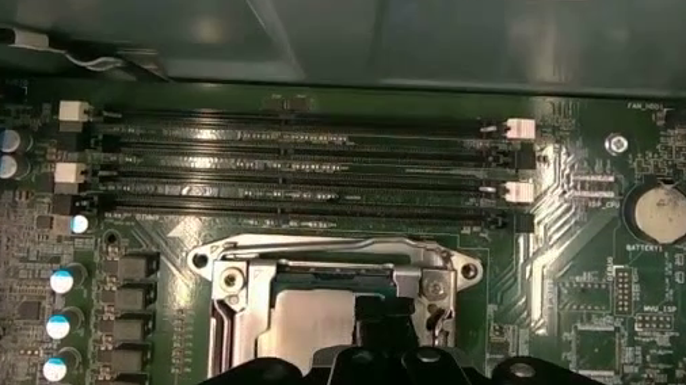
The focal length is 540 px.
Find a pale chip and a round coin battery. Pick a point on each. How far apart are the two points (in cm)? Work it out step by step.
Pale chip: at (305, 332), depth ≈ 17.9 cm
Round coin battery: at (663, 212), depth ≈ 18.4 cm
Offset in the image plane ≈ 12.9 cm
Depth offset = 18.4 − 17.9 = 0.5 cm
Distance = √(offset in the image plane² + depth offset²) = √(12.9² + 0.5²) = 12.9 cm
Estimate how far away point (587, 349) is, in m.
0.186
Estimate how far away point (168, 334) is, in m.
0.185
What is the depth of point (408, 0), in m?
0.098
